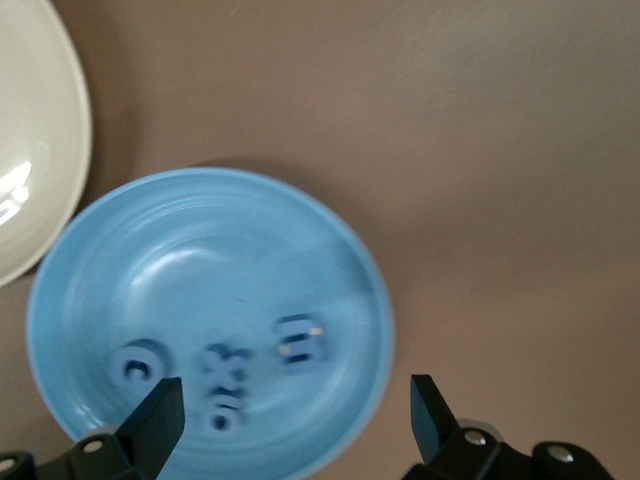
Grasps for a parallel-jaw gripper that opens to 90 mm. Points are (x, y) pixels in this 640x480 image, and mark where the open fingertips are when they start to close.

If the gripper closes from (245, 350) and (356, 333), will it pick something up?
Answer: No

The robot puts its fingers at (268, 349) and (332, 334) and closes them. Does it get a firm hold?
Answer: Yes

